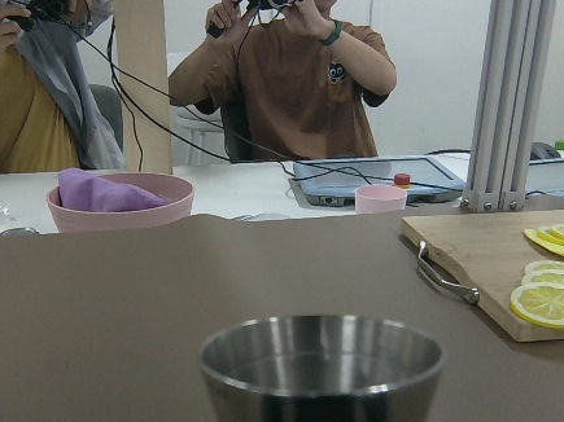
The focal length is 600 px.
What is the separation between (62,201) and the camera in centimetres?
81.5

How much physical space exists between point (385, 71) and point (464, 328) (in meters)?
1.160

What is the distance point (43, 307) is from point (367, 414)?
0.424 meters

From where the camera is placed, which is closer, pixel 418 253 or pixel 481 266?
pixel 481 266

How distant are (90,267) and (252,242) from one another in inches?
6.43

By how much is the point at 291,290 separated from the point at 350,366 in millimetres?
373

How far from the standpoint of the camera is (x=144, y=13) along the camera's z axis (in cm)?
115.7

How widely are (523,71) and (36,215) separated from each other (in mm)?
768

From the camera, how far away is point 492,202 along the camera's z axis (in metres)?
0.700

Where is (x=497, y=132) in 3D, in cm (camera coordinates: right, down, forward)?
(23.9, -8.7, 68.1)

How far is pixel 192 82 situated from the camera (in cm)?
147.7

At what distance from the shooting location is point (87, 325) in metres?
0.456

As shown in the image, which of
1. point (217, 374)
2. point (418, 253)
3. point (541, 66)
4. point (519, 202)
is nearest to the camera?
point (217, 374)

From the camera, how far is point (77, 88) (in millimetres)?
1570

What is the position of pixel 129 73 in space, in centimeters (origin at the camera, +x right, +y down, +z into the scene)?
(-29.6, -26.7, 117.8)

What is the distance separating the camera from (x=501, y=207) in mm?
706

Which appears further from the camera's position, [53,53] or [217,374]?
[53,53]

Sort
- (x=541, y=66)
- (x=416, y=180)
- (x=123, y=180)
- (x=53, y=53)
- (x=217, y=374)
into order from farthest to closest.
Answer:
(x=53, y=53), (x=416, y=180), (x=123, y=180), (x=541, y=66), (x=217, y=374)

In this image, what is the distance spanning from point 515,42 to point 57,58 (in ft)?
3.932

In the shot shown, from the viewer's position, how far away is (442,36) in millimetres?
2699

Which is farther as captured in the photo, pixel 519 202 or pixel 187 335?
pixel 519 202

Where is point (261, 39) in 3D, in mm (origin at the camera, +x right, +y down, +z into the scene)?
(-54, -445, 1592)

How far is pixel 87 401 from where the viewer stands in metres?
0.365
